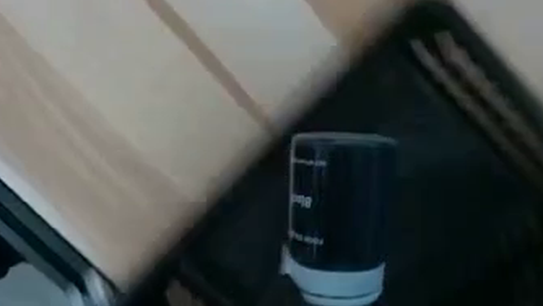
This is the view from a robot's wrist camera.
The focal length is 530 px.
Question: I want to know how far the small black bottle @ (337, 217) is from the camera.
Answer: 9.1 cm

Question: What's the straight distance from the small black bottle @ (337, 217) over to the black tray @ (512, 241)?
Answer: 13.7 cm

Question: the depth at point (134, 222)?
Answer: 22.5 cm

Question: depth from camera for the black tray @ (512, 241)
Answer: 19.8 cm

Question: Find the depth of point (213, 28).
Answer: 20.4 cm

